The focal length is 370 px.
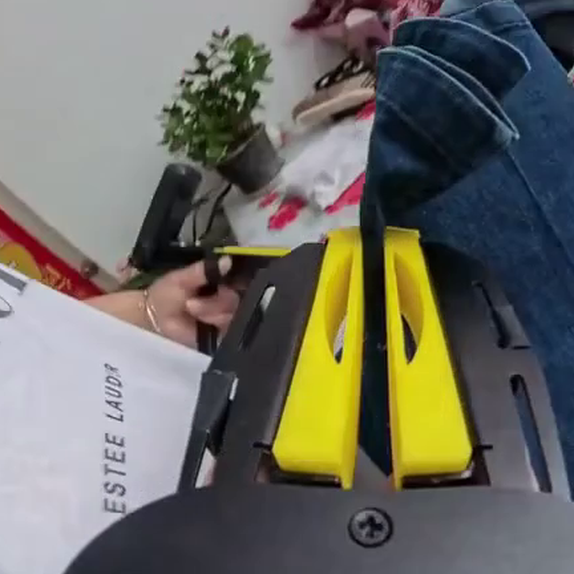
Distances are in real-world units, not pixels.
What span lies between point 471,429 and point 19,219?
188.8 cm

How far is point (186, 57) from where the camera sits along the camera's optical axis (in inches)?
50.35

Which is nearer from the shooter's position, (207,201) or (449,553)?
(449,553)

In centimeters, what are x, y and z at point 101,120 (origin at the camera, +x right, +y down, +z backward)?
(-75.6, -62.5, -130.7)

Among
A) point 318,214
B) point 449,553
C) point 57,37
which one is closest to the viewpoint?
point 449,553

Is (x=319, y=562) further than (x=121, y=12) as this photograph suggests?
No

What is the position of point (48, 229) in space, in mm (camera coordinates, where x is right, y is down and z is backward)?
(-1072, -222, -1498)

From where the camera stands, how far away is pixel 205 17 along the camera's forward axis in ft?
4.018

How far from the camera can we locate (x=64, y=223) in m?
1.451

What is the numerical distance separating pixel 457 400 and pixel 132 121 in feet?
5.169

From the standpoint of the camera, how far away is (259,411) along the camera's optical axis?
2.86 inches

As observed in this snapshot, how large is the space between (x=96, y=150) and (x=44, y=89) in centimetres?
33.4

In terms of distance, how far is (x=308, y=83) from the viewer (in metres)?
1.400

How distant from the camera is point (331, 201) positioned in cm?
77.4

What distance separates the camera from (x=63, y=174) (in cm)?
135.9

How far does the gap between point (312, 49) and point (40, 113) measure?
45.05 inches

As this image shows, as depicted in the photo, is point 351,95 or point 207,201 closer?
point 351,95

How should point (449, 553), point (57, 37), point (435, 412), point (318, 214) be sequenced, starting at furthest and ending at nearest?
point (57, 37) → point (318, 214) → point (435, 412) → point (449, 553)

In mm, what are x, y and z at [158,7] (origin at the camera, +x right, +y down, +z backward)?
(-546, -1048, -1165)

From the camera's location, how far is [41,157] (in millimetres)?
1304

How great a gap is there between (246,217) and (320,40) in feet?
2.867

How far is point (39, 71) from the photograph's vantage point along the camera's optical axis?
45.12 inches

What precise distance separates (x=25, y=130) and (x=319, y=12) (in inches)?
50.20
